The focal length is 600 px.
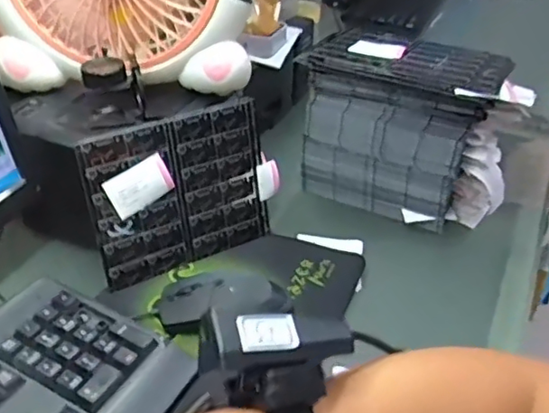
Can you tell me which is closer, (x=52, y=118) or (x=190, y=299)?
(x=190, y=299)

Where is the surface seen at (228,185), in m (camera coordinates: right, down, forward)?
(-0.045, -0.020, 0.585)

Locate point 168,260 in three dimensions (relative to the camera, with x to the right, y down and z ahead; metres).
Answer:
(-0.102, 0.052, 0.572)

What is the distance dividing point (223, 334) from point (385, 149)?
0.416 meters

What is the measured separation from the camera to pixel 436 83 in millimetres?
579

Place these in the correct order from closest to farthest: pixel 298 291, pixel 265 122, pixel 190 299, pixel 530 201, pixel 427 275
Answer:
pixel 190 299 → pixel 298 291 → pixel 427 275 → pixel 530 201 → pixel 265 122

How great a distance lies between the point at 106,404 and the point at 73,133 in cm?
25.9

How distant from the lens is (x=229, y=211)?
593 millimetres

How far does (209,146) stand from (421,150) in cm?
22.2

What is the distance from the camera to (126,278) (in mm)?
551

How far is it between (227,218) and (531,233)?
1.121ft

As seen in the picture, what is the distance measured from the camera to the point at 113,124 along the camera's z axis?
21.98 inches

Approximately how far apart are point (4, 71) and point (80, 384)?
0.321m

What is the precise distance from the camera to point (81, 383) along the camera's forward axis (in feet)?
1.382

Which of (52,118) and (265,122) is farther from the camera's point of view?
(265,122)

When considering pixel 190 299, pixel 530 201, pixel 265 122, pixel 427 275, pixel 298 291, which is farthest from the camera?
pixel 265 122

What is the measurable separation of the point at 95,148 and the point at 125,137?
28mm

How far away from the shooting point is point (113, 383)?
1.407 feet

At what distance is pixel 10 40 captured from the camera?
563 mm

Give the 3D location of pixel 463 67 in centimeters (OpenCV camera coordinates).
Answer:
(19.5, -14.3, 62.0)

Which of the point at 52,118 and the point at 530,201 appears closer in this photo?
the point at 52,118

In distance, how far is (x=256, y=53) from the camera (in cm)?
70.5

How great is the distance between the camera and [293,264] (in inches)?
23.13
